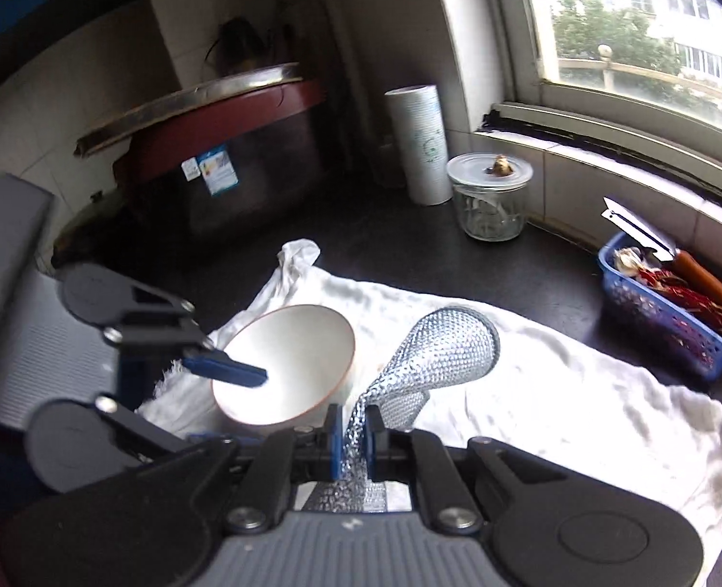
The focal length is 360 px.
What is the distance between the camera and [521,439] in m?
0.216

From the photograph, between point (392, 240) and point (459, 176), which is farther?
point (392, 240)

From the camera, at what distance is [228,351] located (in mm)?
284

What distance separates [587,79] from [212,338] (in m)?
0.579

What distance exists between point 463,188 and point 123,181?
0.474 metres

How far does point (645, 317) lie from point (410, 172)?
37.8 cm

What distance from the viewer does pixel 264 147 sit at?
489 mm

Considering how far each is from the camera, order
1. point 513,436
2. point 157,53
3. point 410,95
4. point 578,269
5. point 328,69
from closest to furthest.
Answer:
point 513,436 < point 578,269 < point 410,95 < point 328,69 < point 157,53

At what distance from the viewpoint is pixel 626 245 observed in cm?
27.8

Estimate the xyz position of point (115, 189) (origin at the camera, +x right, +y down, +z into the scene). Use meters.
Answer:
(-0.680, -0.308, 0.813)

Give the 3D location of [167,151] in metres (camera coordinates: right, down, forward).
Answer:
(-0.263, -0.202, 0.418)

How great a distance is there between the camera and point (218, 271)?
0.517 meters

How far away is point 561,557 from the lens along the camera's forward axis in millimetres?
39

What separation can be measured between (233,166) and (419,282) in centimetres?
31.2

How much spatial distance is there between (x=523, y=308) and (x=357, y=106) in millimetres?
457

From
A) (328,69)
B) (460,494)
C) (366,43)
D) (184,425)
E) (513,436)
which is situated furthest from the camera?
(328,69)

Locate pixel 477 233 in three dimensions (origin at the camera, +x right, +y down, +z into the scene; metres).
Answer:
(0.141, -0.074, 0.417)

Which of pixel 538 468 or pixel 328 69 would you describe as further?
pixel 328 69

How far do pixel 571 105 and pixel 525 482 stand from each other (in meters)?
0.502

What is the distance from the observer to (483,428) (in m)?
0.233

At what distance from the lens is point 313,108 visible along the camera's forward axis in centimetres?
51.2

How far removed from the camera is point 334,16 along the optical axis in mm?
509

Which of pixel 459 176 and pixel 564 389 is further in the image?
pixel 459 176
